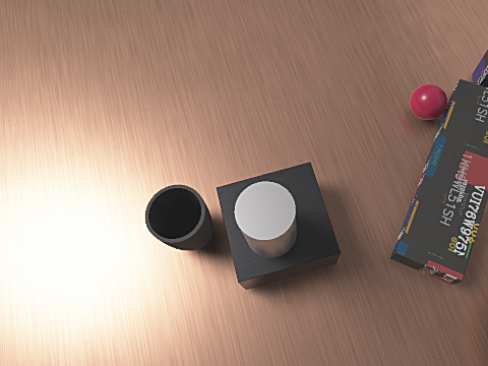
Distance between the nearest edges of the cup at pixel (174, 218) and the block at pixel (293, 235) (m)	0.012
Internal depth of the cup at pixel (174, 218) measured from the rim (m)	0.062
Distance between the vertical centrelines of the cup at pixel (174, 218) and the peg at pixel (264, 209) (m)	0.089
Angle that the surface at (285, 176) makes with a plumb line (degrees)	90
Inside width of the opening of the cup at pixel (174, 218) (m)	0.049
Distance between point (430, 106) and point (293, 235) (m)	0.219
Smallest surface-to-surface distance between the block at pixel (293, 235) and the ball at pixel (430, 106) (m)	0.139
